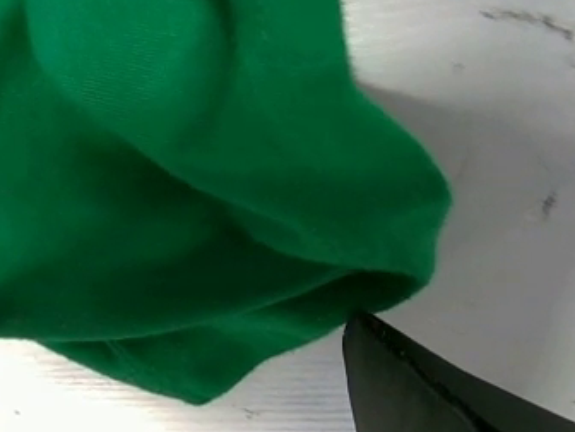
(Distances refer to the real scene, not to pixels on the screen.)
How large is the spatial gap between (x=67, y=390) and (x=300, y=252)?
9.3 centimetres

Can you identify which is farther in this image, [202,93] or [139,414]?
[139,414]

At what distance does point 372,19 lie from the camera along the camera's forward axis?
0.123 meters

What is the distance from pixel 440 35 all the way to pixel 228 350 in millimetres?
88

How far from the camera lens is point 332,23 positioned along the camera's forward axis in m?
0.123

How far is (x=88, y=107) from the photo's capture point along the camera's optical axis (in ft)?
0.424

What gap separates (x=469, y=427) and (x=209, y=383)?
0.095 meters

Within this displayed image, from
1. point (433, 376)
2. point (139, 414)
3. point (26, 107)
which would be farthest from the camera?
point (139, 414)

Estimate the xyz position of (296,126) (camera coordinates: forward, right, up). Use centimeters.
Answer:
(13.0, 0.1, 1.7)

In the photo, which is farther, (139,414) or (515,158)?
(139,414)

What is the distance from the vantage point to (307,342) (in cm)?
16.3

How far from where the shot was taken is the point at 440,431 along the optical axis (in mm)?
98

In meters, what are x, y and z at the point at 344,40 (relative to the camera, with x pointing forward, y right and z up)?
(0.125, 0.010, 0.031)

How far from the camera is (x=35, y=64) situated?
12.9cm

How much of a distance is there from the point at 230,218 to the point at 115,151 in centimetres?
2.8

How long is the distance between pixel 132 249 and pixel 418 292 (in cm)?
6.5

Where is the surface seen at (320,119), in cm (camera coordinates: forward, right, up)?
(13.0, 0.6, 1.8)

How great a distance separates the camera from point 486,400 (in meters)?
0.098

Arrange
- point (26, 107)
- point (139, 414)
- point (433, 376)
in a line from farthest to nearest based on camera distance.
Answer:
point (139, 414) → point (26, 107) → point (433, 376)

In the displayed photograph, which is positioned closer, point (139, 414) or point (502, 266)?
point (502, 266)

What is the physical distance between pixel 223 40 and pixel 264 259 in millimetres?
48

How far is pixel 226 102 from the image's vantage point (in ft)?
0.422

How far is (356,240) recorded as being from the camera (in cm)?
14.0
